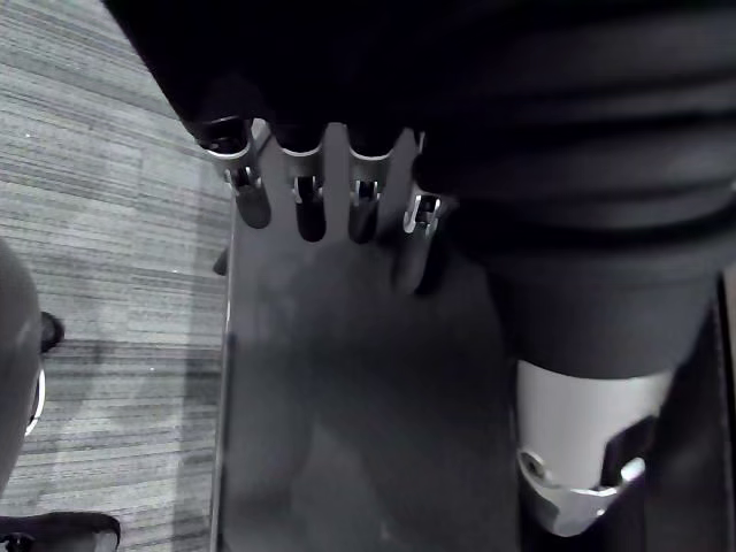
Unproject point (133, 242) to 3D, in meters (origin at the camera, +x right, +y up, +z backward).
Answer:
(-0.367, 0.064, -0.525)

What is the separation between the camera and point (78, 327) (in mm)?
482

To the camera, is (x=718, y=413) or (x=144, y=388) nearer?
(x=718, y=413)

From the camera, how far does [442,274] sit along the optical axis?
0.476 ft

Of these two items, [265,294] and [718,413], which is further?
[265,294]

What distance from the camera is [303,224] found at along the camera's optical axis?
18.0cm

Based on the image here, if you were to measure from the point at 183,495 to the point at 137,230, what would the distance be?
1.334ft

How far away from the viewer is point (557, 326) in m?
0.06

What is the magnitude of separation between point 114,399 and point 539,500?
1.938 feet

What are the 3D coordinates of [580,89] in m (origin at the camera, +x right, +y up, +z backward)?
(0.024, 0.023, -0.042)

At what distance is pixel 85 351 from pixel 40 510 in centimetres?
21.2

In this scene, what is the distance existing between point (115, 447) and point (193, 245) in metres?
0.31

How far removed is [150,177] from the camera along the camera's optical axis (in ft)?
1.80

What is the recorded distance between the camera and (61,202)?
1.612ft

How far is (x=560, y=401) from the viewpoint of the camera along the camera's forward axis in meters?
0.07

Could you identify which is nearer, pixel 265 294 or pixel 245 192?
pixel 245 192

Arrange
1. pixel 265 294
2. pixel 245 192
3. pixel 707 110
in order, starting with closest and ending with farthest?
pixel 707 110 → pixel 245 192 → pixel 265 294

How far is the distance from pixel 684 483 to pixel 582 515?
23 millimetres

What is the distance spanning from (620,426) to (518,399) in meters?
0.02

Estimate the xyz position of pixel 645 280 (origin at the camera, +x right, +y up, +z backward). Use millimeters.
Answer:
(39, 1, -50)

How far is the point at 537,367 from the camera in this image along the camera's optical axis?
0.07 m

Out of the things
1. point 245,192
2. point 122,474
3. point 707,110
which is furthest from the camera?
point 122,474

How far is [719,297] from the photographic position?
0.07m
